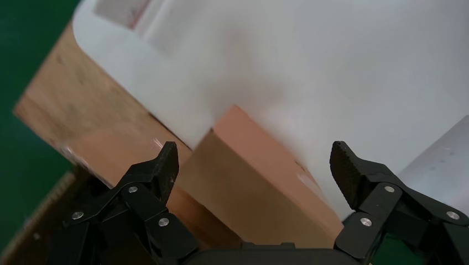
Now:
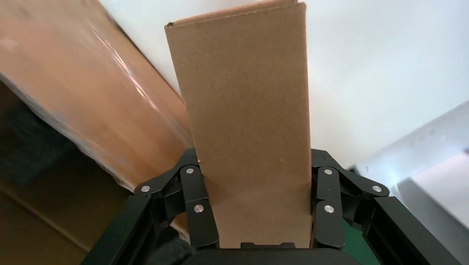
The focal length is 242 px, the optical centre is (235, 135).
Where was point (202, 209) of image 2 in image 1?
on the gripper
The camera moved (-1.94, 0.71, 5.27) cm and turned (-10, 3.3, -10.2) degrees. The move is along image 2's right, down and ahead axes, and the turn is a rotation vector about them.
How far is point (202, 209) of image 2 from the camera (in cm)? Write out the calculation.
Same point in image 1: it moves with the camera, so can't triangulate
Estimated depth ~ 9.9 cm
